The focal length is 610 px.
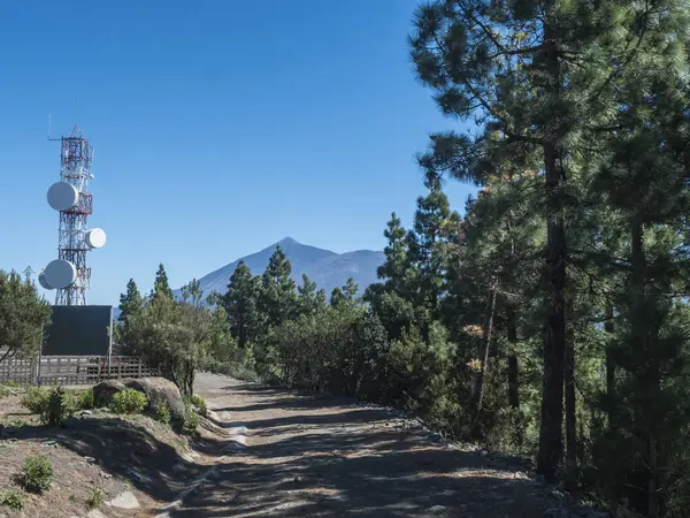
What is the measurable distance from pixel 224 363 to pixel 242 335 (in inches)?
816

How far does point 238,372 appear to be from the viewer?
1930 inches

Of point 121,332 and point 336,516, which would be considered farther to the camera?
point 121,332

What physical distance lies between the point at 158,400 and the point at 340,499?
22.1 ft

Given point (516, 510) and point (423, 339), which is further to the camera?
point (423, 339)

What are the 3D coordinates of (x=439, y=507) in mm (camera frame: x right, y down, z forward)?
(1206, 3149, 7746)

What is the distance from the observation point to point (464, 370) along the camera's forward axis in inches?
894

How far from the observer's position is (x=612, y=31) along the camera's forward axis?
937 centimetres

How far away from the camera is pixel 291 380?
130 feet

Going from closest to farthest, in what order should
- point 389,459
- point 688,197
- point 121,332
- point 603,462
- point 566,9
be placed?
point 603,462 < point 688,197 < point 566,9 < point 389,459 < point 121,332

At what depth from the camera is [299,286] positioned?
67.3 m

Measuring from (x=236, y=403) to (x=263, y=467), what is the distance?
15.8m

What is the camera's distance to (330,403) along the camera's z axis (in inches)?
1022

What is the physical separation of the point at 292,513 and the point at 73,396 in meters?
8.24

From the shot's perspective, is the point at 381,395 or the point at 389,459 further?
the point at 381,395

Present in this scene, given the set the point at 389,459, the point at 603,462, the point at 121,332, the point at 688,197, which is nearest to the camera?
the point at 603,462

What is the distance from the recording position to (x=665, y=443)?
6367 millimetres

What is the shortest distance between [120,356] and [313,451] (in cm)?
1667

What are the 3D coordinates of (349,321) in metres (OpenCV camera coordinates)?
(0.21, 3.27, 31.77)

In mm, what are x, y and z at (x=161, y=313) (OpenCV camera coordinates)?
(-5398, 1608, 17938)

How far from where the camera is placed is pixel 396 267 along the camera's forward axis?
3616 cm

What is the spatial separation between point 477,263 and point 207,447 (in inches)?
284

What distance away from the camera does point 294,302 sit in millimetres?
62531
